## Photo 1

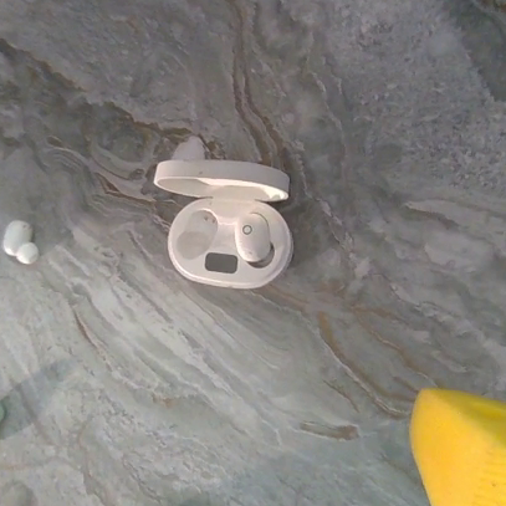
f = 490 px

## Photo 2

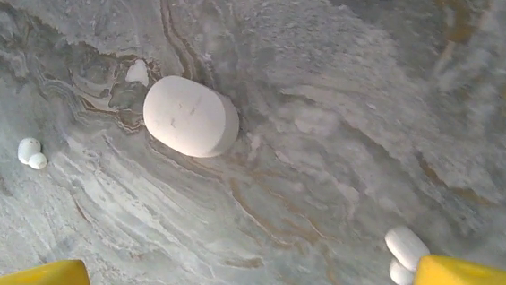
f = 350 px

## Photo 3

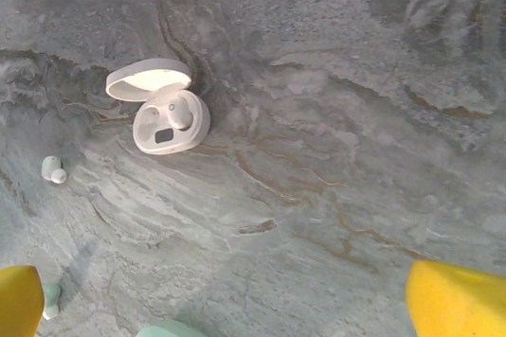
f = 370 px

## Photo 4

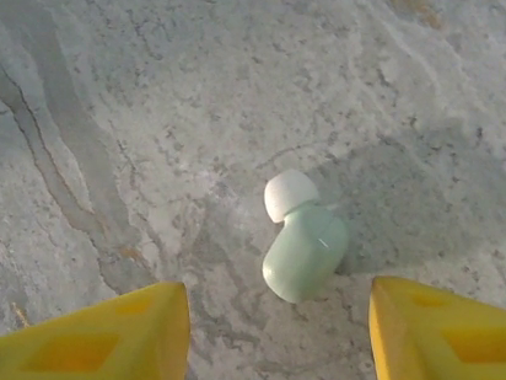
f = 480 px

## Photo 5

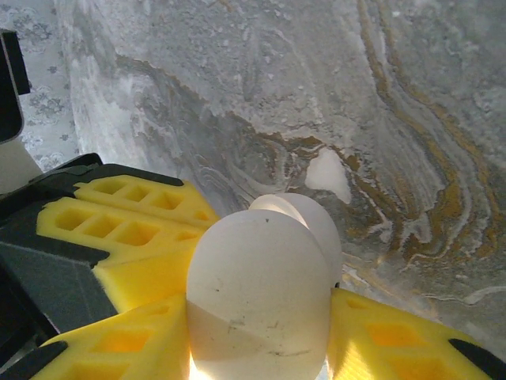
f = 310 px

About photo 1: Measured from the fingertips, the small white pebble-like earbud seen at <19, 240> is 22 centimeters away.
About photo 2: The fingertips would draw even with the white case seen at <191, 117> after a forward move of 11 centimeters.
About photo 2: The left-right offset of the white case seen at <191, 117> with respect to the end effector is 3 centimeters left.
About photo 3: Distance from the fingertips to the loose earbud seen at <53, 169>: 27 centimeters.
